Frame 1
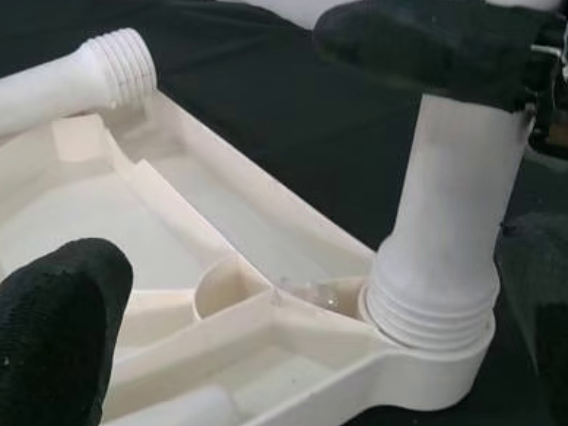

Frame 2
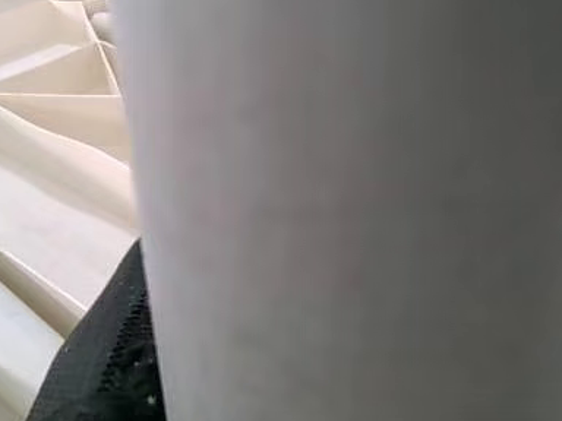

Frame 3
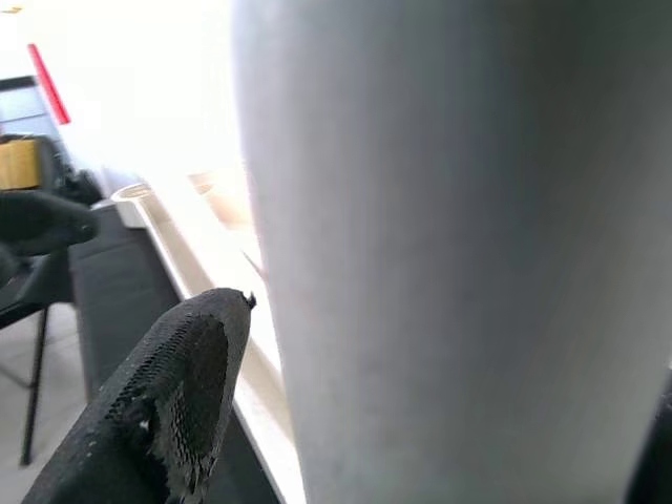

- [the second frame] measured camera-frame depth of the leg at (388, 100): 41 mm.
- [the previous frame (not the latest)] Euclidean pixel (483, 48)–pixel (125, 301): 49 mm.
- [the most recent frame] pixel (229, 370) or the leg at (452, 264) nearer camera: The leg at (452, 264).
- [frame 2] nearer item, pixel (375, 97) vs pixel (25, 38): Pixel (375, 97).
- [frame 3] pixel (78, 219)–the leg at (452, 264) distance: 204 mm.
